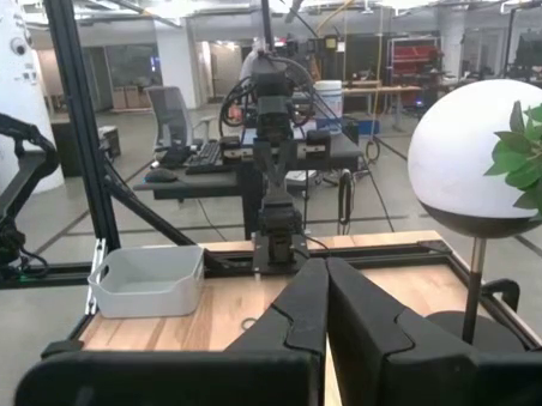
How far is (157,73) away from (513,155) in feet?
14.552

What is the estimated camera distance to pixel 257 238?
37.17 inches

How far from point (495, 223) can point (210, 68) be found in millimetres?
4182

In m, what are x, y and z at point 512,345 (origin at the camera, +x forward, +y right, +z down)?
(0.552, 0.357, 0.211)

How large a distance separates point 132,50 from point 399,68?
9.428 feet

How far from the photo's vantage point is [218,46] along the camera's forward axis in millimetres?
4131

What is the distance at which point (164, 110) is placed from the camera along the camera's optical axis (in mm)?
1637

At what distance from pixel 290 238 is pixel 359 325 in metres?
0.763

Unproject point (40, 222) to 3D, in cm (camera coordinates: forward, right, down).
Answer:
(336.2, -195.1, 16.3)

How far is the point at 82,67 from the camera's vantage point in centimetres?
72.8

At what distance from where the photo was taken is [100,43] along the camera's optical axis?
4245mm

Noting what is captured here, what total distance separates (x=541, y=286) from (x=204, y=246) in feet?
7.302

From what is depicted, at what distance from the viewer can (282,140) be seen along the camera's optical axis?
2.087 feet

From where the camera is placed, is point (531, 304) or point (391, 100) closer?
point (531, 304)

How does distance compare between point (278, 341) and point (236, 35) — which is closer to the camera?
point (278, 341)

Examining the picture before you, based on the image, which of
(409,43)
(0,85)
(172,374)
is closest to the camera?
(172,374)

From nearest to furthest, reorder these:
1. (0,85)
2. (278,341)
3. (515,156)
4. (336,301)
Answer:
(278,341) → (336,301) → (515,156) → (0,85)

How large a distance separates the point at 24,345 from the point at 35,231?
1466mm

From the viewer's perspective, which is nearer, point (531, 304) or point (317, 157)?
point (317, 157)

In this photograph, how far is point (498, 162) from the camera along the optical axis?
40.3cm

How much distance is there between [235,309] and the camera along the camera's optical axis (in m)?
0.733

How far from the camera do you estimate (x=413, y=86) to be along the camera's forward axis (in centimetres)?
405.1

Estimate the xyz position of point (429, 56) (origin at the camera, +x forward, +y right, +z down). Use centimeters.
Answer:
(397.5, 165.8, -152.5)
